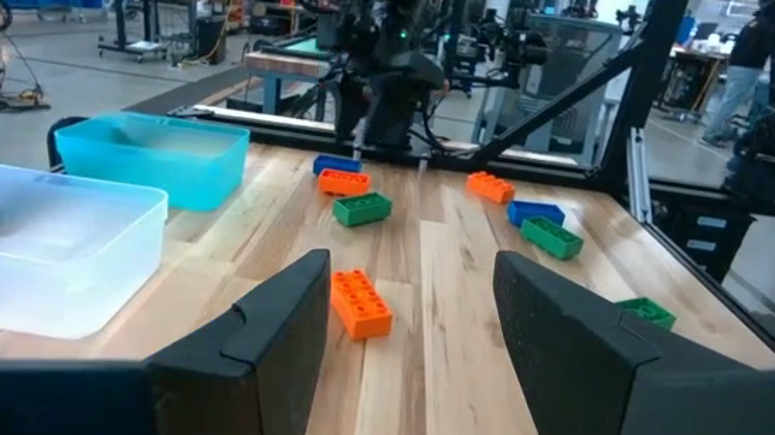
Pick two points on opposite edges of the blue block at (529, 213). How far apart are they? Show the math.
True span ≈ 7.1 cm
Edges: (507, 213), (563, 213)
Apparent span = 563 - 507 = 56 px
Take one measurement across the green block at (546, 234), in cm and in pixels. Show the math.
True span ≈ 7.1 cm
Edges: (523, 221), (578, 253)
Apparent span = sqrt((578 - 523)^2 + (253 - 221)^2) = 64 px
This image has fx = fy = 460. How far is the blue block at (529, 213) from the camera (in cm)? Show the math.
Depth = focal length * true span / apparent span = 460 * 7.1 / 56 = 58.3 cm
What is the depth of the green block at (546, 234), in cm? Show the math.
Depth = focal length * true span / apparent span = 460 * 7.1 / 64 = 51.0 cm
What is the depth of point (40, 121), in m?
3.050
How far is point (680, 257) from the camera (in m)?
0.556
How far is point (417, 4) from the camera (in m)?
0.537
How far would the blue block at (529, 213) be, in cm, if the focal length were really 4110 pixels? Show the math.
Depth = focal length * true span / apparent span = 4110 * 7.1 / 56 = 521.1 cm
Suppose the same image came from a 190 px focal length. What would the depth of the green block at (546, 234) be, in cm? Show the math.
Depth = focal length * true span / apparent span = 190 * 7.1 / 64 = 21.1 cm
